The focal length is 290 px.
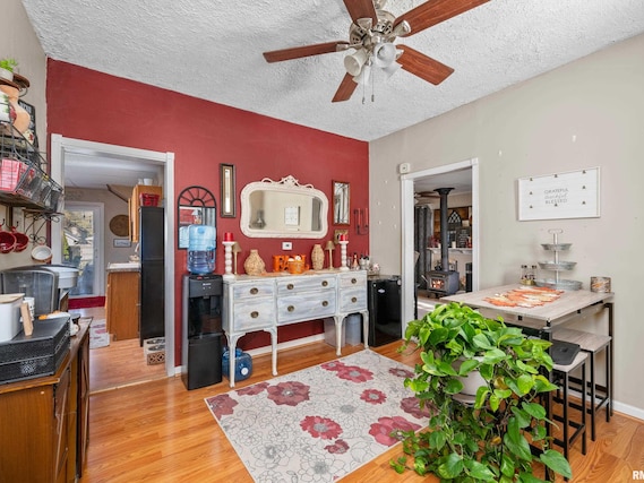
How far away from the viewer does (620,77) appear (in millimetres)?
2251

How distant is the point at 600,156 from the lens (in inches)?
92.2

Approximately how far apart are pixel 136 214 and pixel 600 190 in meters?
4.77

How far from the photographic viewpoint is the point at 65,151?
2.23m

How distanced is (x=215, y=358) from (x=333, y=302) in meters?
1.29

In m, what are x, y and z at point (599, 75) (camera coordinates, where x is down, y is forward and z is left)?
(-1.25, 2.34, -2.08)

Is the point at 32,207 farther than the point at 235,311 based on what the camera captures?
No

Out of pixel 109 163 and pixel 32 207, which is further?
pixel 109 163

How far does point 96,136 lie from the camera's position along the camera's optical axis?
7.69 feet

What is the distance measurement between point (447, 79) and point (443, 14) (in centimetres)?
129

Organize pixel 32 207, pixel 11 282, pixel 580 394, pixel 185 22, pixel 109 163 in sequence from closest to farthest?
pixel 11 282
pixel 32 207
pixel 185 22
pixel 580 394
pixel 109 163

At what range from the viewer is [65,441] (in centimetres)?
115

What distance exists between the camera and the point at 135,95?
251 cm

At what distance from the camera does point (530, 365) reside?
1352 millimetres

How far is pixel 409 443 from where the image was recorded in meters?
1.82

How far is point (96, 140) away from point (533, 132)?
372cm

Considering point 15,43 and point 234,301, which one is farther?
point 234,301

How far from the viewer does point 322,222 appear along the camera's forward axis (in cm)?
374

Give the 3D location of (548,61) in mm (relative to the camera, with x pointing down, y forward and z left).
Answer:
(-1424, 2434, -1780)

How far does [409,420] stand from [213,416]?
1.38 metres

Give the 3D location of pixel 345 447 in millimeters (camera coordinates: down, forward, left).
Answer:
(1252, 1801, -138)

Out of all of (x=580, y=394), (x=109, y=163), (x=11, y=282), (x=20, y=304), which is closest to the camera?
(x=20, y=304)

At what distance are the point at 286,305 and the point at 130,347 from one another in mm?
2168
